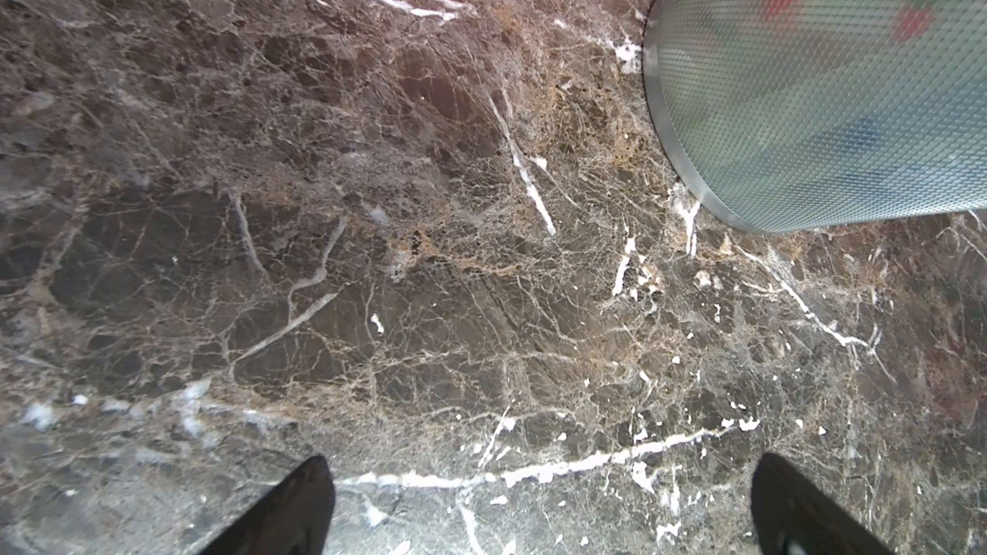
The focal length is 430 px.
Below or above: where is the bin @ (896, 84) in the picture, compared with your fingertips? above
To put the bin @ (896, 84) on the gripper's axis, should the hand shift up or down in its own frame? up
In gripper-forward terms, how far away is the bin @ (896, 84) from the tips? 140 millimeters
